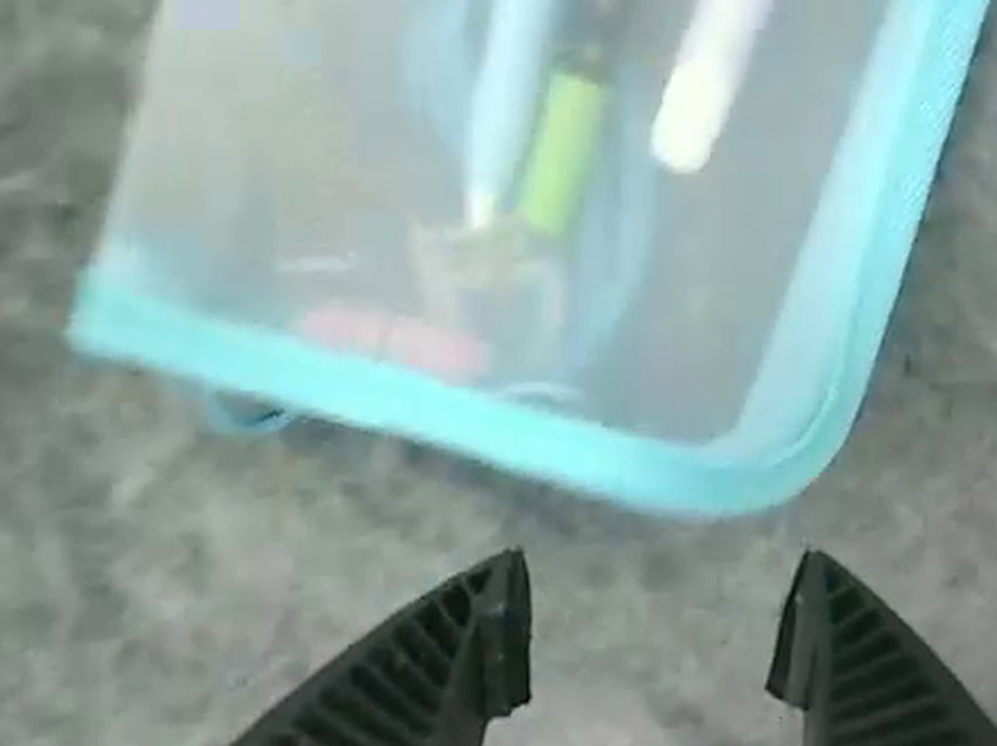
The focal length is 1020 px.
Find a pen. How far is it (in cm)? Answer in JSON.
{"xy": [733, 3], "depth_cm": 18.8}
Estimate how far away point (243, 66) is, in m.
0.185
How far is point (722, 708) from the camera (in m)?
0.217
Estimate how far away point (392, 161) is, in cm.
19.0
